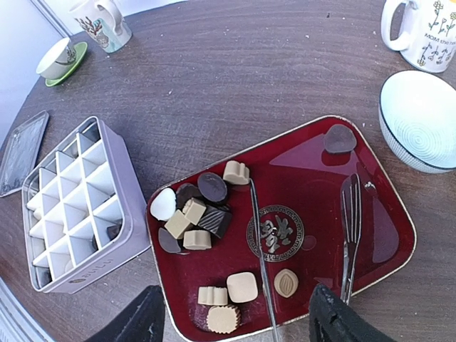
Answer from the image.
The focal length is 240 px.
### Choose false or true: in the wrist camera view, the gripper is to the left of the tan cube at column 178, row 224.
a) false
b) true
a)

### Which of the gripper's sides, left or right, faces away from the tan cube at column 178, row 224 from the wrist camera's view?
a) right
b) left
a)

